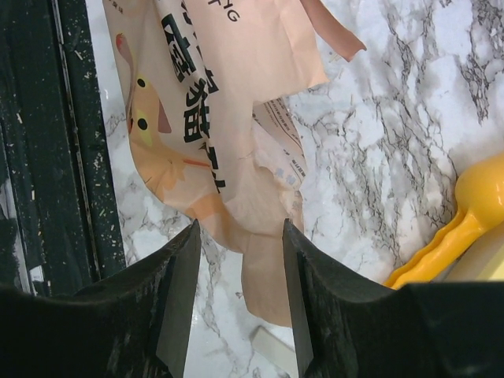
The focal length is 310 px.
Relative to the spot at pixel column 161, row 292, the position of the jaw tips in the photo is higher.
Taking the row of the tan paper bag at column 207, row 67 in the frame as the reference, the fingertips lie below it.
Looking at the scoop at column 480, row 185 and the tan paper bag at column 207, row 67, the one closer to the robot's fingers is the tan paper bag.
